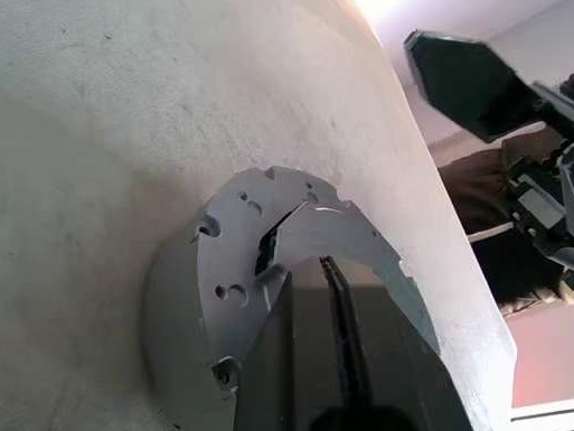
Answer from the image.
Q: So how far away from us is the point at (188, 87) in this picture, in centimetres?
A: 19.8 cm
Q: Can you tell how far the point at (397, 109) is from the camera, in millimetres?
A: 646 mm
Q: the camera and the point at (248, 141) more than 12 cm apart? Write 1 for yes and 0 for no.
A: 1
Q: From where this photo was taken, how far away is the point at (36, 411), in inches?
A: 3.7 in
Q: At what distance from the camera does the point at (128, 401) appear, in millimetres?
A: 110 mm
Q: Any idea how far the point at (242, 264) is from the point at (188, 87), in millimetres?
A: 119 mm
